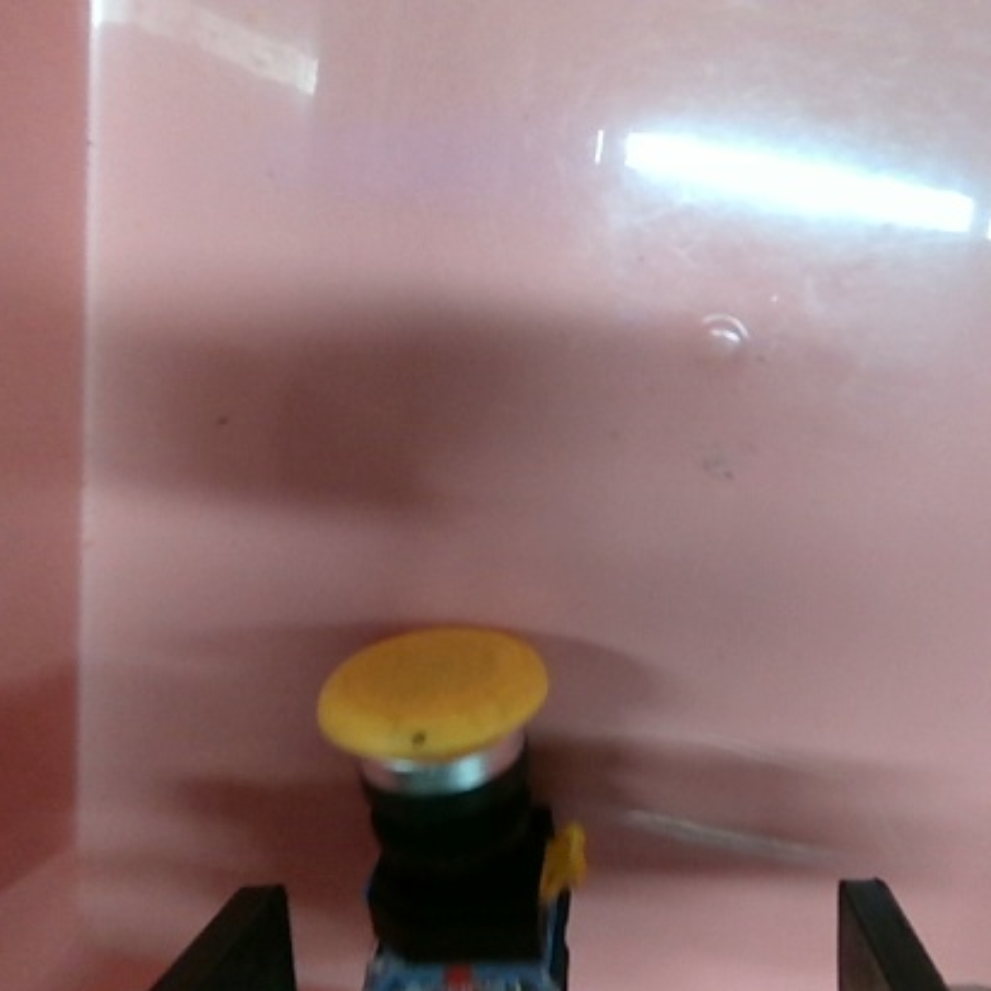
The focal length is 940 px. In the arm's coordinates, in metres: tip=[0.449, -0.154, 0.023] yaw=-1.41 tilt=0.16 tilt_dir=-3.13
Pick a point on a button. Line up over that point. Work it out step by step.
Button: at (444, 833)
Where the gripper would land: (576, 863)
Gap right in the image ≈ -0.022 m
Gap up in the image ≈ 0.016 m
Image right, in the arm's axes = (cos(yaw), sin(yaw)) = (cos(-1.41), sin(-1.41)) = (0.160, -0.987)
Image up, in the arm's axes = (-sin(yaw), cos(yaw)) = (0.987, 0.160)
Move = gap right · image right + gap up · image up = -0.022 · (0.160, -0.987) + 0.016 · (0.987, 0.160) = (0.012, 0.024) m
New position = tip + move = (0.449, -0.154) + (0.012, 0.024) = (0.461, -0.130) m
Distance to move = √(0.012² + 0.024²) = 0.027 m
Lined up before the move (within 0.02 m)? 0.027 ≥ 0.02, so no
